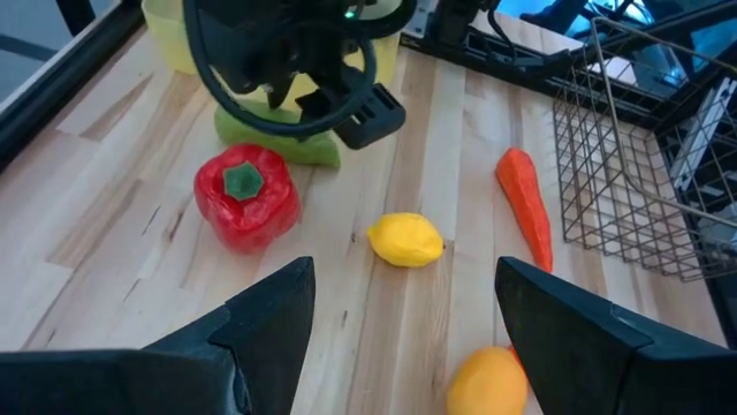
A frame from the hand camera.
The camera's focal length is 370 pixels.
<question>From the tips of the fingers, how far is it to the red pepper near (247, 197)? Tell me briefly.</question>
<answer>Approximately 19.4cm.</answer>
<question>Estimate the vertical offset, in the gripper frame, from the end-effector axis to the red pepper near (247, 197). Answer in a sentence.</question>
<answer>The gripper should go 2.8cm down.</answer>
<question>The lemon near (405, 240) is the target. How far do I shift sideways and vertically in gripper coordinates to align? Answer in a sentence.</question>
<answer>The gripper should go 1.8cm right and 7.9cm down.</answer>
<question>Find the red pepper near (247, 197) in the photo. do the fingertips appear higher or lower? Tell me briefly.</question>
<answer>In the photo, the fingertips appear lower than the red pepper near (247, 197).</answer>
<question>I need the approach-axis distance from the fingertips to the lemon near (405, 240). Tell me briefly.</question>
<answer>20.0cm or so.</answer>
